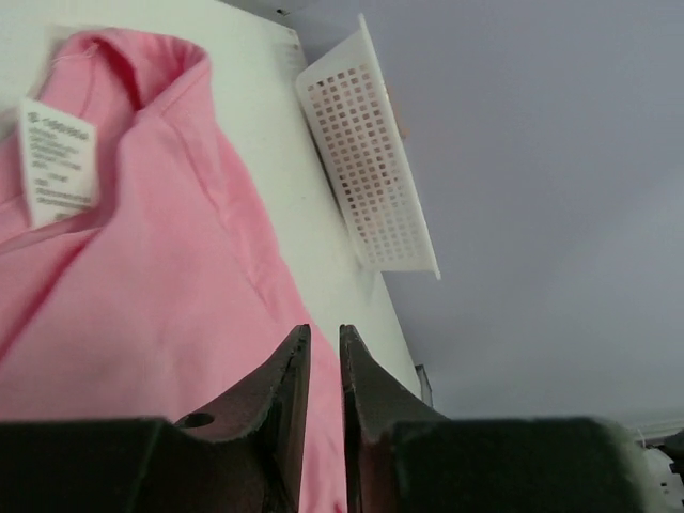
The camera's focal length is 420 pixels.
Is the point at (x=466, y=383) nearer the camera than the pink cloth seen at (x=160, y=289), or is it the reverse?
the pink cloth seen at (x=160, y=289)

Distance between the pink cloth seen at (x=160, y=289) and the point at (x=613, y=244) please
32.3 inches

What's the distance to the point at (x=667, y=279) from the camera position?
29.9 inches

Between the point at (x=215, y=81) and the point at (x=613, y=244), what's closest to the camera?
the point at (x=215, y=81)

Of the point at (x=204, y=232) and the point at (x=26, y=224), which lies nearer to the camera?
the point at (x=26, y=224)

